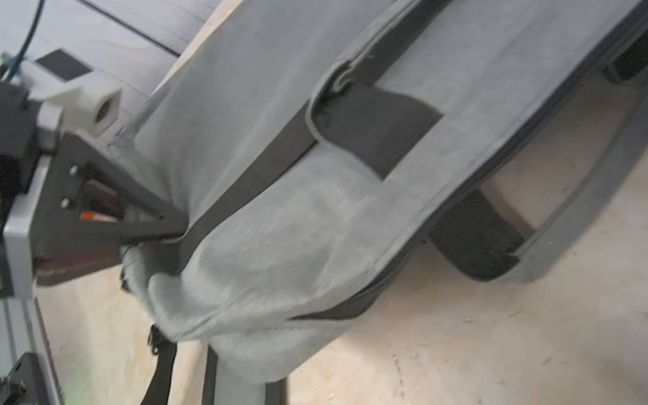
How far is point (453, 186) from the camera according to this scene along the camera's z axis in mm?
123

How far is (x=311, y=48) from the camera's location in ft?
0.817

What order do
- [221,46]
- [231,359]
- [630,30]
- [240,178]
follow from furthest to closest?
[221,46], [240,178], [231,359], [630,30]

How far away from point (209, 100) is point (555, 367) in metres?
0.266

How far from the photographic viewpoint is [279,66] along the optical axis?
0.264 meters

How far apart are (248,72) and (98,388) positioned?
0.284 metres

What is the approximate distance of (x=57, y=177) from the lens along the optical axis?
18.6 centimetres

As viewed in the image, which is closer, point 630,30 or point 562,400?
point 630,30

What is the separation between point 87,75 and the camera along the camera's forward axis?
0.237 metres

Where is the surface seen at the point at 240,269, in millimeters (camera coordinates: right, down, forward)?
(-35, 26, 156)

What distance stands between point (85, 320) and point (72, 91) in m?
0.259

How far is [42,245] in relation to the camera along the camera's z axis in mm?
179

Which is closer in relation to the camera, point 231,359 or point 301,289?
point 301,289

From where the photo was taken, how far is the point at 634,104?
0.206 metres

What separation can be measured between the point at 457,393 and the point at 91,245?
199mm

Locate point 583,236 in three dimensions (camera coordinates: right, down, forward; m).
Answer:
(0.128, 0.016, 0.191)

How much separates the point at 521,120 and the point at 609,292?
0.105 meters

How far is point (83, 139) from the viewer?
20.5 cm

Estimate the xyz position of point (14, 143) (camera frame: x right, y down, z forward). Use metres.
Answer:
(-0.138, -0.024, 0.167)

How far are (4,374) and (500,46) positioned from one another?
52.0 centimetres

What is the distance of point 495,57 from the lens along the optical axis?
145 mm

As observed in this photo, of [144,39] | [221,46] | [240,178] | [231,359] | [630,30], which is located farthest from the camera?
[144,39]

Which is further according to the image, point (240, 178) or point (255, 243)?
point (240, 178)
